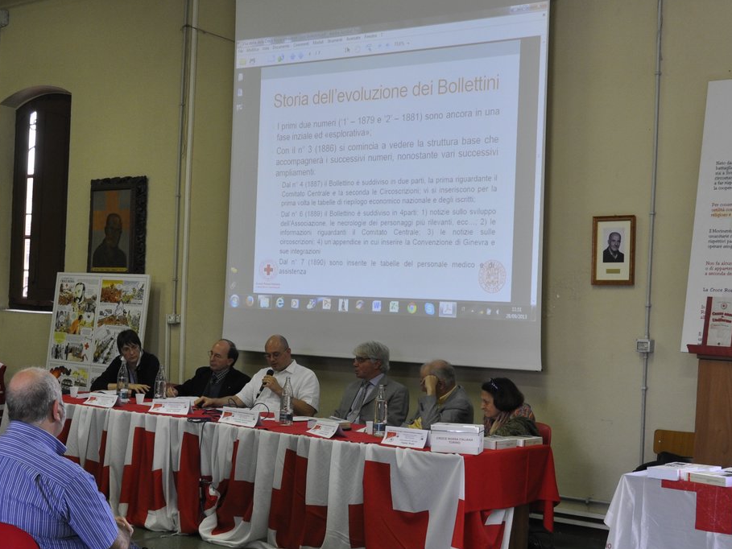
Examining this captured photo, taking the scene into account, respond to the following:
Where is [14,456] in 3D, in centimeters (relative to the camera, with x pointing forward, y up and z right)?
(285, -50, -96)

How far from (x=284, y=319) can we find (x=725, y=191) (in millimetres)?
3114

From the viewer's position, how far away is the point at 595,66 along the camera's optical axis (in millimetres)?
6379

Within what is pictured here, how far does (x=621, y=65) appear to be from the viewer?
6281 millimetres

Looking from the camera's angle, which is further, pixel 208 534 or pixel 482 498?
pixel 208 534

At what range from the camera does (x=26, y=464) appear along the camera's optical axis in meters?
2.83

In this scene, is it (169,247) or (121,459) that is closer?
(121,459)

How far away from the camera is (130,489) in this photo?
599 centimetres

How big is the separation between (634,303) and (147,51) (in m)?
4.62

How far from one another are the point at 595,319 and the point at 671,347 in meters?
0.48

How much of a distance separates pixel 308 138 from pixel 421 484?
325 centimetres

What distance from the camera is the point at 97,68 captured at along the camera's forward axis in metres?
9.09

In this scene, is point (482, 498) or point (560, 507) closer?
point (482, 498)

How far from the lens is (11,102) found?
32.5ft

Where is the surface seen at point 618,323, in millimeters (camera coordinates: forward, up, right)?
(6203, -282, 1447)

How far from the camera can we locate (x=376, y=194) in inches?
277

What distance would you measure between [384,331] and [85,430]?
2.03 metres

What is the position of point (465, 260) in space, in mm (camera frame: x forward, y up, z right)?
(6649, 86, 615)

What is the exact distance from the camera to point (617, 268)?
621 cm

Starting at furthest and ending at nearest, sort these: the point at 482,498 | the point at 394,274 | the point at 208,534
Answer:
1. the point at 394,274
2. the point at 208,534
3. the point at 482,498

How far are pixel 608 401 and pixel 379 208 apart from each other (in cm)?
193

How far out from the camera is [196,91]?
27.4ft

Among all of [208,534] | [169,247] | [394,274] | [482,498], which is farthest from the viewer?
[169,247]
